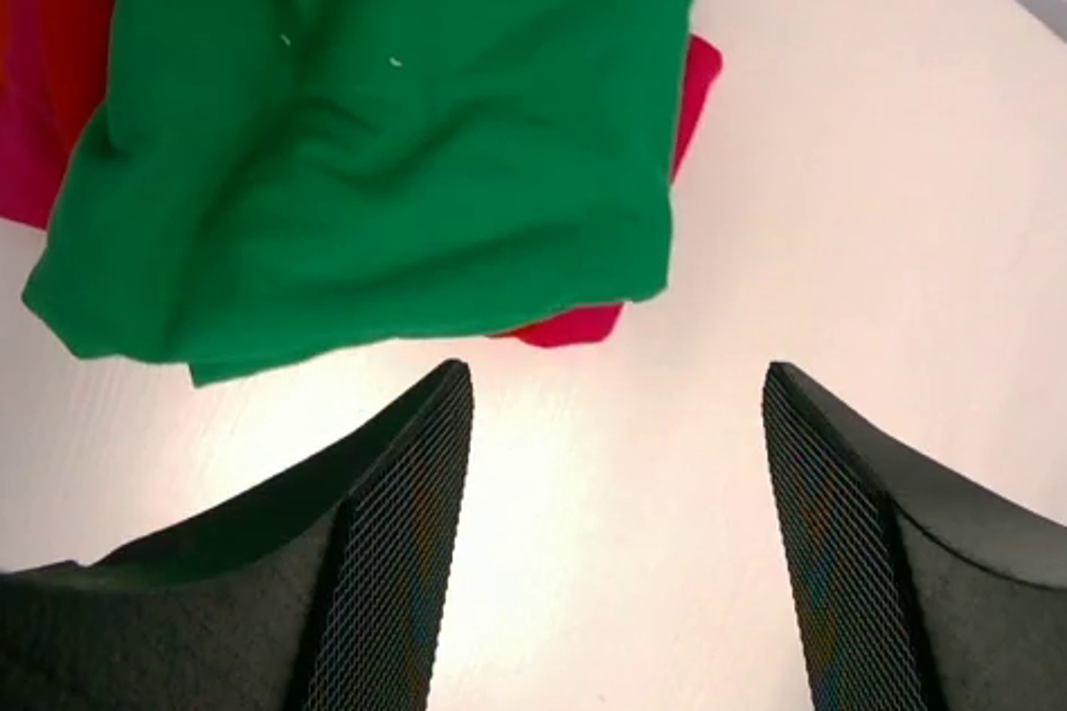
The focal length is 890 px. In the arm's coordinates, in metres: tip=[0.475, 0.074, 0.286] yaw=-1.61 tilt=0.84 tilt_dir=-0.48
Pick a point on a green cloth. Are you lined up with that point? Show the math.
Green cloth: at (386, 118)
Where the gripper would land if it went straight down: (402, 264)
Error right in the picture ~ -0.004 m
Error up in the picture ~ 0.048 m
Picture right, in the arm's axes = (cos(yaw), sin(yaw)) = (cos(-1.61), sin(-1.61)) = (-0.039, -0.999)
Picture up, in the arm's axes = (-sin(yaw), cos(yaw)) = (0.999, -0.039)
Move = error right * picture right + error up * picture up = -0.004 * (-0.039, -0.999) + 0.048 * (0.999, -0.039) = (0.048, 0.002) m
Goal = tip + move = (0.475, 0.074) + (0.048, 0.002) = (0.523, 0.076) m
Length of the move = sqrt(0.048**2 + 0.002**2) = 0.048 m
Lined up (within 0.02 m)? 0.048 >= 0.02, so no
